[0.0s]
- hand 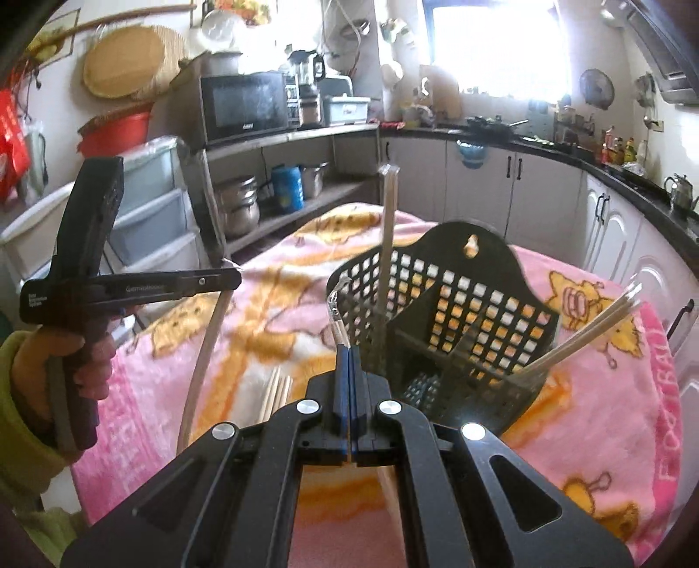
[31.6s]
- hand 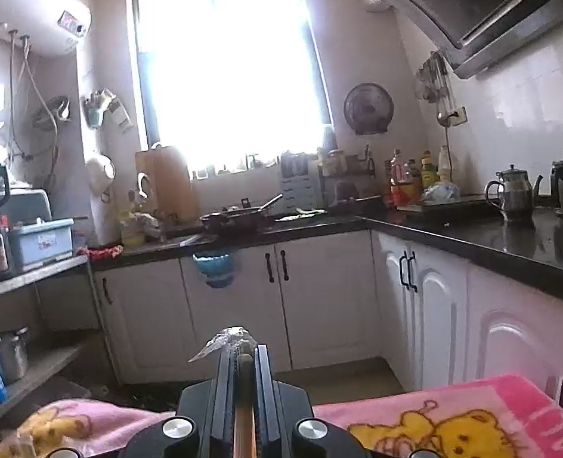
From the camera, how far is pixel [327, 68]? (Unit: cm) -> 200 cm.
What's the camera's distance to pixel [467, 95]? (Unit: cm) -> 145 cm.
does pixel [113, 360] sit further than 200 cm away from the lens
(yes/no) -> No.
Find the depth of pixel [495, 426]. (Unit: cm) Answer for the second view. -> 35 cm.
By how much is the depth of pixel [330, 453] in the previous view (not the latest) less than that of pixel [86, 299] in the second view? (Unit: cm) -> 144 cm.
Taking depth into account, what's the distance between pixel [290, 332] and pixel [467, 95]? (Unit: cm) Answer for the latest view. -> 135 cm.
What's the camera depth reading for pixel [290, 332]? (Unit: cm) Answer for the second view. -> 155 cm.
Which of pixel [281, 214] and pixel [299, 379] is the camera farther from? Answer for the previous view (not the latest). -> Pixel [281, 214].
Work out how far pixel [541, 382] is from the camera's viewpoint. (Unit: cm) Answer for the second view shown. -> 43 cm.
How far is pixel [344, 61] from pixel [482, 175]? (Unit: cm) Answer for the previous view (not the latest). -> 128 cm.
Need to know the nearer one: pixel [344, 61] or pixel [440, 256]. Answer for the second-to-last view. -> Pixel [440, 256].
